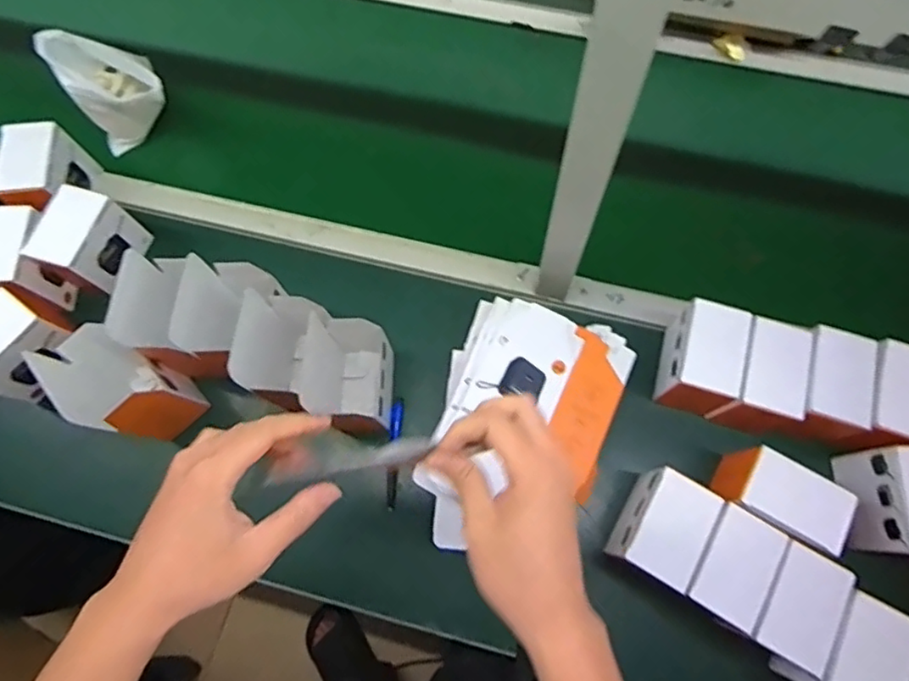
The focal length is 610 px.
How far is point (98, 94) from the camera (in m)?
0.773
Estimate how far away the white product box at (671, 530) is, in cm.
62.8
